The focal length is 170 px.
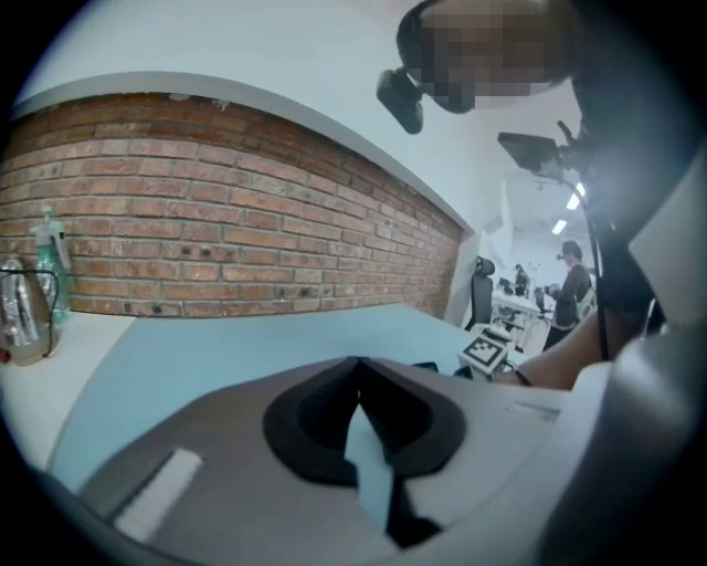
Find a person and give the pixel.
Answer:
(574, 291)

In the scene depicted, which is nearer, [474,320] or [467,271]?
[474,320]

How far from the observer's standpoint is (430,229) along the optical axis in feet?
3.452

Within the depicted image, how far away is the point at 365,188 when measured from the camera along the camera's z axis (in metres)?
0.665

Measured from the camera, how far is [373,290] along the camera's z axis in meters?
0.834

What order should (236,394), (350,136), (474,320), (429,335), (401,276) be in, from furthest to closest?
(474,320) > (401,276) > (429,335) > (350,136) > (236,394)

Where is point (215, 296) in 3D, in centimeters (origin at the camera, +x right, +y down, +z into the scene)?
(-42.1, 6.3, 42.4)

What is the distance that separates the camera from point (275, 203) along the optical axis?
1.561ft

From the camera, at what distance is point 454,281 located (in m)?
1.537

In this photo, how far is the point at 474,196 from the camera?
3.785 feet

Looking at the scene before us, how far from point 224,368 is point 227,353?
0.176 feet

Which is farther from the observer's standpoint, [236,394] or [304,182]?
[304,182]

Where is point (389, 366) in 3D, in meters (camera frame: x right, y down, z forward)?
(0.021, 0.054, 0.093)

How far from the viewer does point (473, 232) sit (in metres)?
1.354

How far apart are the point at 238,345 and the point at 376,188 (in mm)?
773

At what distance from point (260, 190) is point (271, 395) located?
54.9cm

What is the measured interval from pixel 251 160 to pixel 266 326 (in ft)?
1.676

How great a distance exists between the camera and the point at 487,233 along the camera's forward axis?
1.463 metres
